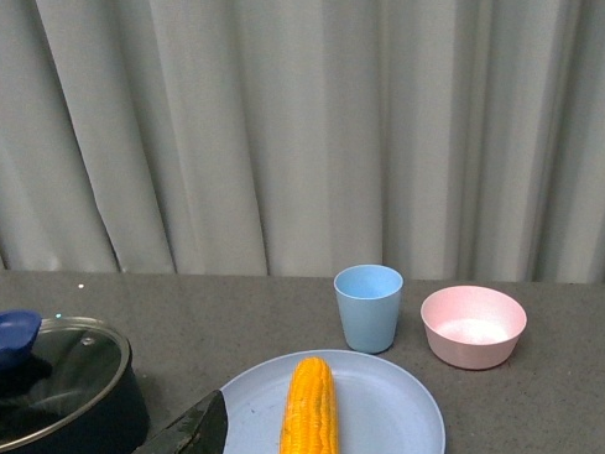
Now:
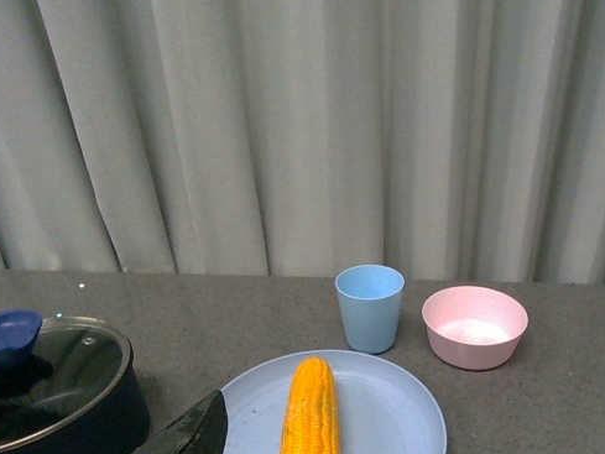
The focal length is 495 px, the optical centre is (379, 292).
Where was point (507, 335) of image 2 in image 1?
[506, 335]
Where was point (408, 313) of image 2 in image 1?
[407, 313]
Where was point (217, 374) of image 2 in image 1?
[216, 374]
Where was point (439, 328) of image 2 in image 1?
[438, 328]
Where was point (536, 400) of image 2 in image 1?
[534, 399]
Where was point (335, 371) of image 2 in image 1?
[334, 371]
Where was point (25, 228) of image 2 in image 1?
[24, 229]
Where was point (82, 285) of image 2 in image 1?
[81, 285]
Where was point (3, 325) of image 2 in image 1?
[2, 326]
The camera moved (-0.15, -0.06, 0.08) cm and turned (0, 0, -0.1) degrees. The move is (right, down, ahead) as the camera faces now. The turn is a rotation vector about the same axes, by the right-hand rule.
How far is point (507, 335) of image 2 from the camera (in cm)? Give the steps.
Same point in image 1: (506, 335)
Lens distortion: small
Without the rotation = (506, 335) rotated by (0, 0, 0.1) degrees = (506, 335)
Shift in x = 506 - 507 = -1 px, too small to triangulate
Depth by eye ≈ 57.6 cm
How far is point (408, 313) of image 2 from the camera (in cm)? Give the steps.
Same point in image 1: (407, 313)
Lens distortion: small
Without the rotation = (407, 313) rotated by (0, 0, 0.1) degrees = (407, 313)
Shift in x = 407 - 408 = -1 px, too small to triangulate
Depth by eye ≈ 64.8 cm
